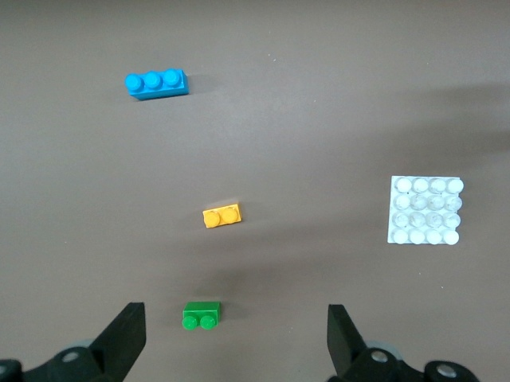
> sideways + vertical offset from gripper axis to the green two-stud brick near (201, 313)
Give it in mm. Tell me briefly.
Move 93 mm left and 191 mm down to align with the green two-stud brick near (201, 313).
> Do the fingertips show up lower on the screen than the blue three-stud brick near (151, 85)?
Yes.
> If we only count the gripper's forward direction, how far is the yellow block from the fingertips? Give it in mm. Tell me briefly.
372 mm forward.
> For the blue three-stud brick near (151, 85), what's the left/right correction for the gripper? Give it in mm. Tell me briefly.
Best guess: 164 mm left.
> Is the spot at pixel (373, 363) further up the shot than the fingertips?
No.
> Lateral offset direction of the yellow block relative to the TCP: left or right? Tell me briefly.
Going by the photo, left.
